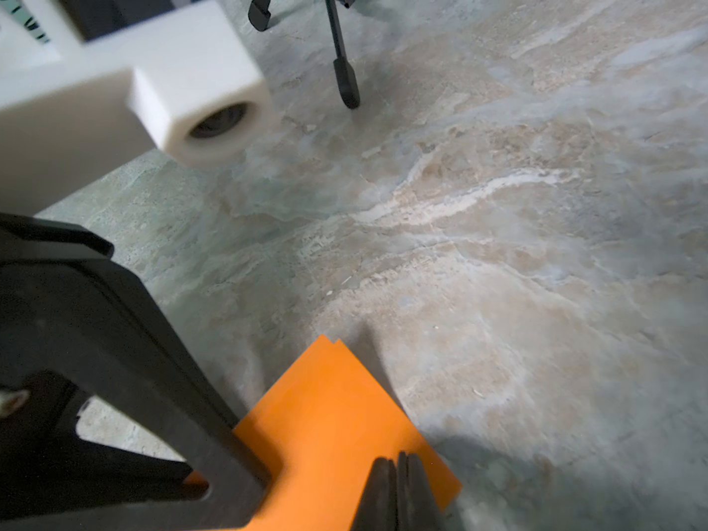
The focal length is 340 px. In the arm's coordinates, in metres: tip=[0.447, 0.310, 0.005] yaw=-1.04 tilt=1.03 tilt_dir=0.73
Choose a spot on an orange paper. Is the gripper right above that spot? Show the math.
Orange paper: at (327, 420)
Going straight down, the gripper lands at: (392, 485)
Gap right in the image ≈ -0.020 m
Gap up in the image ≈ 0.017 m
Image right, in the arm's axes = (cos(yaw), sin(yaw)) = (cos(-1.04), sin(-1.04)) = (0.506, -0.862)
Image up, in the arm's axes = (-sin(yaw), cos(yaw)) = (0.862, 0.506)
Move = gap right × image right + gap up × image up = -0.020 × (0.506, -0.862) + 0.017 × (0.862, 0.506) = (0.005, 0.026) m
Goal = tip + move = (0.447, 0.310) + (0.005, 0.026) = (0.452, 0.336) m
Distance to move = √(0.005² + 0.026²) = 0.026 m
Lined up (within 0.02 m)? 0.026 ≥ 0.02, so no
